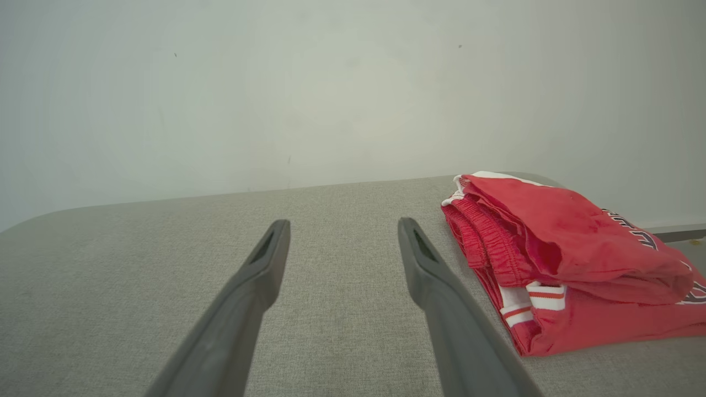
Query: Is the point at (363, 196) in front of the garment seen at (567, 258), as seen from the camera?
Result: No
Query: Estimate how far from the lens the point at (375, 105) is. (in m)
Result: About 0.59 m.
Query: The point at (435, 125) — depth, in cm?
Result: The depth is 61 cm.
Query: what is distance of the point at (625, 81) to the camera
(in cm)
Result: That's 56 cm.
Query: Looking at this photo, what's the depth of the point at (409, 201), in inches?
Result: Roughly 16 in.
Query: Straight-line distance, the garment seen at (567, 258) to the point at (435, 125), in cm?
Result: I get 49 cm.
